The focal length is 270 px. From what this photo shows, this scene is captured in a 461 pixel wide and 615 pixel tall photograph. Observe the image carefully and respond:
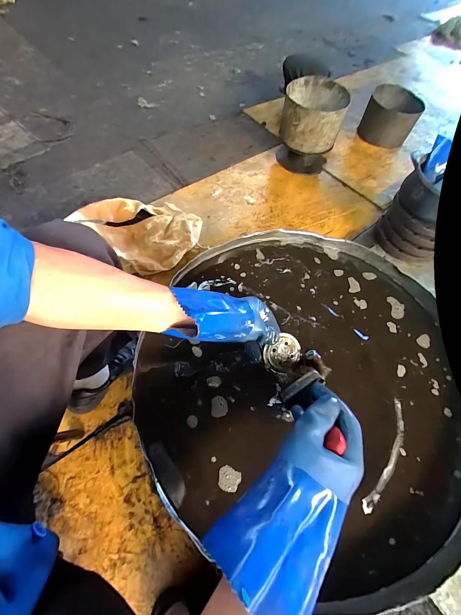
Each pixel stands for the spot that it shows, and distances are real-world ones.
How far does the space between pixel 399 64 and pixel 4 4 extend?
245.8cm

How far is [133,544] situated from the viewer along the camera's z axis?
25.35 inches

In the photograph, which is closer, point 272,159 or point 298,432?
point 298,432

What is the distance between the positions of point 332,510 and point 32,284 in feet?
1.24

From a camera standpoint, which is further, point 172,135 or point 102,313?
point 172,135

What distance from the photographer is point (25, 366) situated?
1.217ft

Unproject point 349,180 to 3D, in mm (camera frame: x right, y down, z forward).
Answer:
(567, -605, 1293)

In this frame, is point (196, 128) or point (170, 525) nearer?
point (170, 525)

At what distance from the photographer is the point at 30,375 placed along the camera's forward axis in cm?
37.7

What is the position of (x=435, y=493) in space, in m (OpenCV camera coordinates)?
(0.293, 0.265, 0.387)

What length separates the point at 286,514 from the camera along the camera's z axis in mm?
236

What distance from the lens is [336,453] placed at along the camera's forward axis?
27.1 centimetres

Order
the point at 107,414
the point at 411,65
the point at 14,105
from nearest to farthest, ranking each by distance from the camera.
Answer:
the point at 107,414, the point at 14,105, the point at 411,65

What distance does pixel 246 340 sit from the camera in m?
0.42

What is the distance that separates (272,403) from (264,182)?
1119 millimetres

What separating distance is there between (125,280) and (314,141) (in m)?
1.21

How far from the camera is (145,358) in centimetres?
49.9

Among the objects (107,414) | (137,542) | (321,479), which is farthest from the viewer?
(107,414)

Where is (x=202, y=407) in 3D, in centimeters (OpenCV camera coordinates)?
(-4.4, 15.6, 42.5)

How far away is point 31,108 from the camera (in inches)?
51.42

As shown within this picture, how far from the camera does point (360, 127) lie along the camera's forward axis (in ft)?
4.74

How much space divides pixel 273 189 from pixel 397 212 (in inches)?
21.36

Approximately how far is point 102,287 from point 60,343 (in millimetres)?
133
